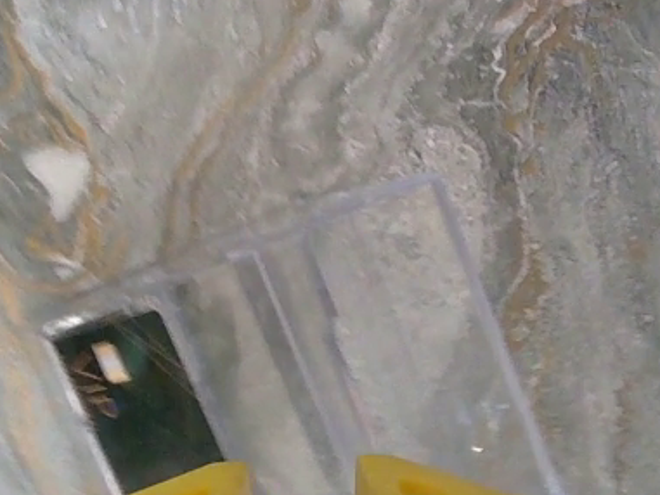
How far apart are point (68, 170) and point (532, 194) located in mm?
148

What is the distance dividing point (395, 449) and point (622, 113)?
135mm

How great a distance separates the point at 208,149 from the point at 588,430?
15.8 cm

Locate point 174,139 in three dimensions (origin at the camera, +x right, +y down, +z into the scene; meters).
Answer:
(-0.048, -0.033, 0.204)

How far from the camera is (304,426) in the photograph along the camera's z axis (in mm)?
217

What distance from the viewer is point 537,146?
22.5cm

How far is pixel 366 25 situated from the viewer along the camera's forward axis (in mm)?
212

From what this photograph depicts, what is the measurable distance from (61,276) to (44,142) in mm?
40

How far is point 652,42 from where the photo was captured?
0.752ft

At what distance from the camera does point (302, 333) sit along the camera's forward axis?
0.215 metres

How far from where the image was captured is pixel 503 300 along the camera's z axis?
0.226 metres

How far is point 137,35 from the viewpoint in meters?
0.200

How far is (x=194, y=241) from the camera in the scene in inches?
8.16

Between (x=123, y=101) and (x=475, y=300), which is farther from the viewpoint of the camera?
(x=475, y=300)

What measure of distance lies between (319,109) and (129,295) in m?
0.082

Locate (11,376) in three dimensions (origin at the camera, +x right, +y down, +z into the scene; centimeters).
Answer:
(-9.7, 3.9, 20.0)

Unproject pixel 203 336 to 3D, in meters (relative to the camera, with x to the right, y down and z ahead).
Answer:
(-0.039, 0.028, 0.210)

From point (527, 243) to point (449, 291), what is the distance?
0.031 metres

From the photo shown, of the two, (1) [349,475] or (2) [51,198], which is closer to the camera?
(2) [51,198]

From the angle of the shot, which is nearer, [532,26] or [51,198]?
[51,198]

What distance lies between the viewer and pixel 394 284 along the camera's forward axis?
219 millimetres
